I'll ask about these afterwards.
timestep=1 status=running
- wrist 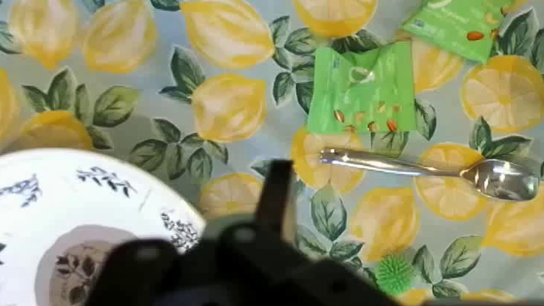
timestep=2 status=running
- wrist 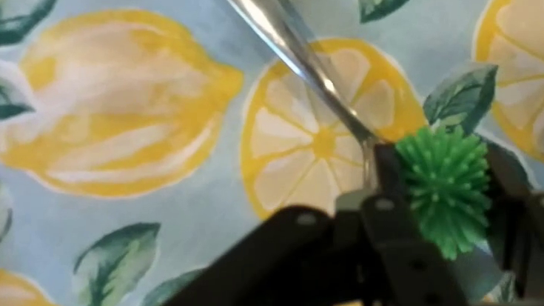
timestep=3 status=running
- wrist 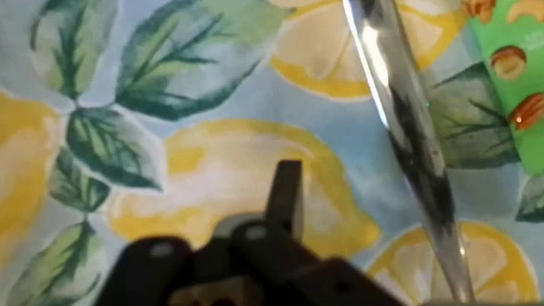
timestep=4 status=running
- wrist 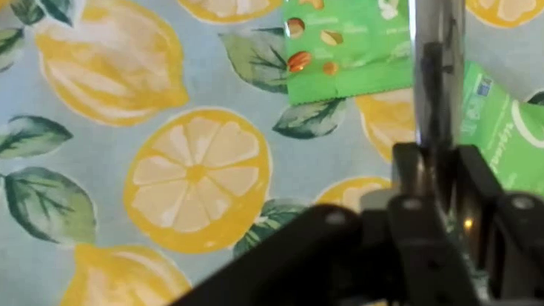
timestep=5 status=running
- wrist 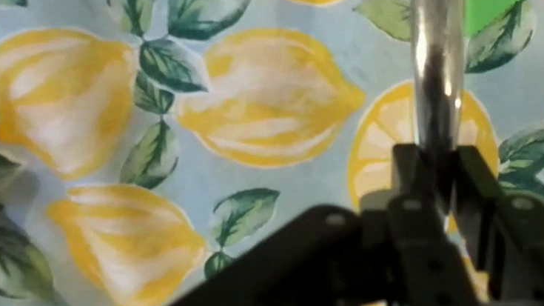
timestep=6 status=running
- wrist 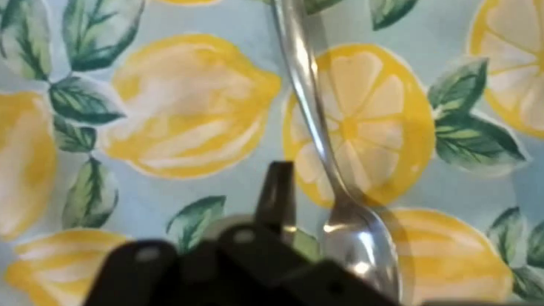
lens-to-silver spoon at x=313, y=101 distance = 9.9 inches.
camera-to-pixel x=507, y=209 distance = 10.0 inches.
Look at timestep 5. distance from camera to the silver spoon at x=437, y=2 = 6.2 inches.
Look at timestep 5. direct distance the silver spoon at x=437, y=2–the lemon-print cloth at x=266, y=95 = 4.6 inches.
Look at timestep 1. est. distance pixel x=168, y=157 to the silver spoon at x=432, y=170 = 10.4 inches.
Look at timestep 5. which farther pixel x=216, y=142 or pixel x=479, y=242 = Pixel x=216, y=142.
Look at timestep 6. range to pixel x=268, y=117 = 10.1 inches.
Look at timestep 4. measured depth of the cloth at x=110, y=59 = 12.1 inches.
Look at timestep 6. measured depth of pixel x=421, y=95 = 9.7 inches.
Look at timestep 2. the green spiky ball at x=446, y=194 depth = 5.9 inches.
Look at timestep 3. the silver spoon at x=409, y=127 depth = 6.7 inches.
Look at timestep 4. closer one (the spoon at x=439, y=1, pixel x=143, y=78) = The spoon at x=439, y=1.
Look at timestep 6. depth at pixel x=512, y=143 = 9.7 inches.
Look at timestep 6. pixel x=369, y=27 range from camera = 9.6 inches.
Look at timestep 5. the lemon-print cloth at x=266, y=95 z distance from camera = 10.2 inches.
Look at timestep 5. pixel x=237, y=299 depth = 3.9 inches.
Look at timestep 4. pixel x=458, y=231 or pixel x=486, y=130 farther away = Pixel x=486, y=130.
